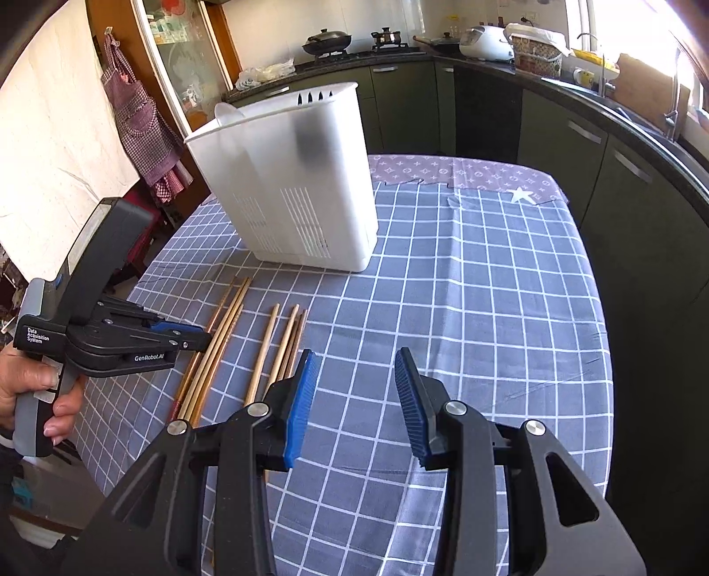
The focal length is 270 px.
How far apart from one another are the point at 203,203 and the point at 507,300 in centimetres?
50.7

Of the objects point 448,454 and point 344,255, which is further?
point 344,255

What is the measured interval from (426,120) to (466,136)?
17.21 inches

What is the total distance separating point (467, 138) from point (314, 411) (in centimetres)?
152.2

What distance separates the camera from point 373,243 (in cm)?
26.1

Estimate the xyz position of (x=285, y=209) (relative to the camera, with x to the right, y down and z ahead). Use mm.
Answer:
(-54, -67, 211)

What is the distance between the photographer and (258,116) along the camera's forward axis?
0.464ft

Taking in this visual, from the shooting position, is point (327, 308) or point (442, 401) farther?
point (327, 308)

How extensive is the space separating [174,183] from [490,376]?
148.6 cm

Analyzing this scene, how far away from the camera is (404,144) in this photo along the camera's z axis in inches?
64.79

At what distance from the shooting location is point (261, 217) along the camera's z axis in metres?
0.23

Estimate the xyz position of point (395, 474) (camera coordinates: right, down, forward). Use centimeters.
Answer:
(2.8, 11.7, 14.6)

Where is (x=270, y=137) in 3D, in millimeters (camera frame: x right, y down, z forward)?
(-53, -102, 154)

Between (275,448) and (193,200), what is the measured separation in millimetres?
1509

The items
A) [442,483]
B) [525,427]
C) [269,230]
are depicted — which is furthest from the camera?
[269,230]

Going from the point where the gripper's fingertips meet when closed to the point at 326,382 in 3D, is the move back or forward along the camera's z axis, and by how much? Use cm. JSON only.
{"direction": "forward", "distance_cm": 6.7}

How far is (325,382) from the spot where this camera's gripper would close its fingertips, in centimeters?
7.6

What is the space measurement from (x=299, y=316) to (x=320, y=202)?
0.10 metres

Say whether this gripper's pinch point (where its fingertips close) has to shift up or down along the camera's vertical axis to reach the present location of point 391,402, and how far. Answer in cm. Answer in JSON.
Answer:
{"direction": "down", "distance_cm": 3.9}

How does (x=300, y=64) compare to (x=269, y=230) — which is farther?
(x=300, y=64)

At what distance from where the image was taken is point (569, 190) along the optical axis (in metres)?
0.58

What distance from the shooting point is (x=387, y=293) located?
0.767 ft

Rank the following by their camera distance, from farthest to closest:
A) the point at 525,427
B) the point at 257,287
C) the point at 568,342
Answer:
the point at 257,287 > the point at 568,342 > the point at 525,427

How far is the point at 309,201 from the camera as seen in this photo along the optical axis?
0.638 feet

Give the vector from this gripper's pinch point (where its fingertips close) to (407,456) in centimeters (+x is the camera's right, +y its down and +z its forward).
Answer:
(3.5, 7.0, 2.3)

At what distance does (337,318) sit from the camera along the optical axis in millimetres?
228

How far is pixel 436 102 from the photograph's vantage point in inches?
54.52
